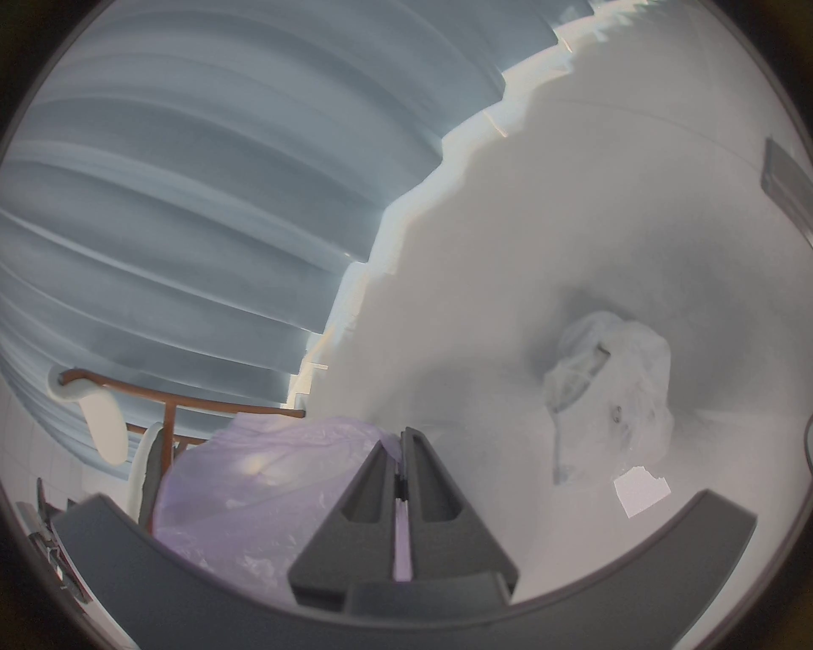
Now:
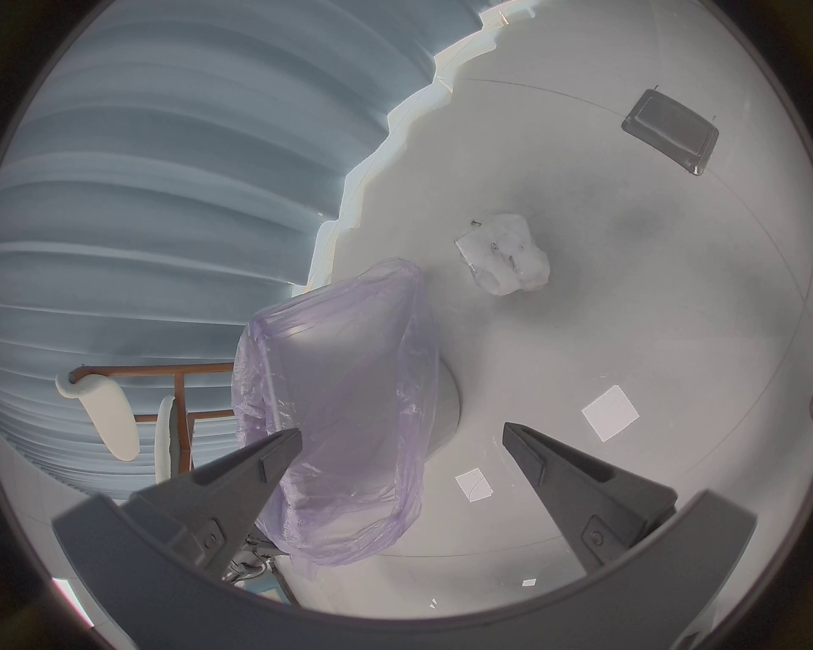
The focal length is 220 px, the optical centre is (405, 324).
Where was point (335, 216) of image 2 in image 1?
[366, 258]
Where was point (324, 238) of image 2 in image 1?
[351, 282]
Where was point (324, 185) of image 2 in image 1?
[357, 219]
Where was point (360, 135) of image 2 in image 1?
[407, 161]
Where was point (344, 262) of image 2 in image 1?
[370, 319]
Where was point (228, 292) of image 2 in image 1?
[236, 326]
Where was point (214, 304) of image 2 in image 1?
[218, 337]
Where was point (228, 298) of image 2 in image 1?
[235, 333]
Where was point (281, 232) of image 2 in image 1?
[301, 269]
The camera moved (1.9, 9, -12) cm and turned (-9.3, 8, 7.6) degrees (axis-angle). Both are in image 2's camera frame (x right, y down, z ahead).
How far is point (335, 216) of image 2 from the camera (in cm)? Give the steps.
Same point in image 1: (366, 258)
Lens distortion: too large to triangulate
Depth by eye: about 51.8 cm
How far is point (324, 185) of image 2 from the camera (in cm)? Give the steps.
Same point in image 1: (357, 219)
Lens distortion: too large to triangulate
Depth by eye: about 48.0 cm
